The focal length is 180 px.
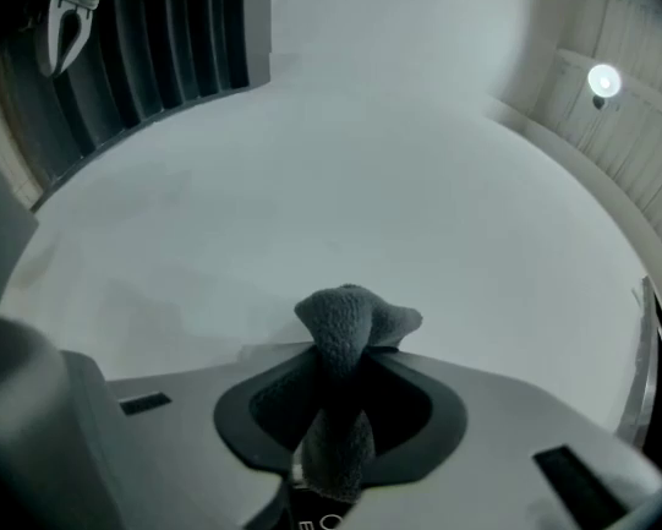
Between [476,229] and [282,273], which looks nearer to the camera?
[282,273]

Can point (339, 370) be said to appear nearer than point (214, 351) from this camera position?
Yes

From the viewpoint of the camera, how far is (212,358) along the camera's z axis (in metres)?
0.118

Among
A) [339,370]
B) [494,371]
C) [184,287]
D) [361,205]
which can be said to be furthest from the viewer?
[361,205]

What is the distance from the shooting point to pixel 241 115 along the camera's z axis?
490mm

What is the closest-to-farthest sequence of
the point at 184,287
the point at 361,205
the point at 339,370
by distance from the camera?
the point at 339,370 → the point at 184,287 → the point at 361,205

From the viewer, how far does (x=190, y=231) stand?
0.610 feet

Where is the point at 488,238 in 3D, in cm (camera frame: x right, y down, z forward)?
(21.0, -3.3, 19.5)

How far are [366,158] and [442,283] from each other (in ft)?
0.833

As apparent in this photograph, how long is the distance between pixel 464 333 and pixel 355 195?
0.198 meters

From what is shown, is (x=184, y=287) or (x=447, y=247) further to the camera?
(x=447, y=247)

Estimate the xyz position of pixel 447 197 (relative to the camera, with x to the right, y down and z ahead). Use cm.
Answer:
(17.7, -10.2, 23.9)

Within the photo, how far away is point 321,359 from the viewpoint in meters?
0.090

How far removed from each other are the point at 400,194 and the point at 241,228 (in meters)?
0.210

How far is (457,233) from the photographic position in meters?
0.197

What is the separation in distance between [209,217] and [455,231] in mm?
304

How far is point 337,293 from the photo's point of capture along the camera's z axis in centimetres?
9.5

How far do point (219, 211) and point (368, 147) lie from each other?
11.74 inches

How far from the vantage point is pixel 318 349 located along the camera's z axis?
9.1 centimetres

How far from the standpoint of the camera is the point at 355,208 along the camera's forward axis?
0.213 metres

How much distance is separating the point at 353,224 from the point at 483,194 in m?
0.272

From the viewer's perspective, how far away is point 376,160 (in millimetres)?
292

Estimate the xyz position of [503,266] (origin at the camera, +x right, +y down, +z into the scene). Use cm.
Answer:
(20.8, 0.5, 17.0)
